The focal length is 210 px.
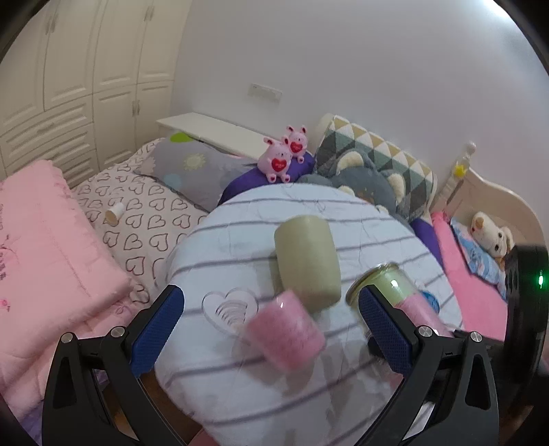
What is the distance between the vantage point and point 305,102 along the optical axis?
1.128 metres

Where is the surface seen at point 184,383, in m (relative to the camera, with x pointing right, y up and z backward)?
(-0.084, -0.155, -0.153)

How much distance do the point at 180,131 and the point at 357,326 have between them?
54.08 inches

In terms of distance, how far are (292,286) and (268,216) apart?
6.32 inches

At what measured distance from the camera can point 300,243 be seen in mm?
242

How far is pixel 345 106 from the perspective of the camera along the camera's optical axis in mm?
1033

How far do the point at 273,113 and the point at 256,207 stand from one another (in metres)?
1.141

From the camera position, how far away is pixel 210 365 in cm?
17.0

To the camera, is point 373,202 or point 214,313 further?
point 373,202

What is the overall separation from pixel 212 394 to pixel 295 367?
0.278 feet

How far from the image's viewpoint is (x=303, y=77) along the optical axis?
1.042 metres

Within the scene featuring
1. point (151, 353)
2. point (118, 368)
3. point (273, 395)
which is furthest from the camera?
point (273, 395)

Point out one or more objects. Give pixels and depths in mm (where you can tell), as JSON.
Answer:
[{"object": "table", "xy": [360, 220], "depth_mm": 433}, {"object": "pink blanket", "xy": [45, 254]}]

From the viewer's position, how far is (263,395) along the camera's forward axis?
15.8 centimetres

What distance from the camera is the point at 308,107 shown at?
113.7cm

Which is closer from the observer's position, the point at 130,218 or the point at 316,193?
the point at 316,193

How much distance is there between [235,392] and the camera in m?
0.154

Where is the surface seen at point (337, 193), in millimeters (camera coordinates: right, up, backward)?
(163, 78, -490)
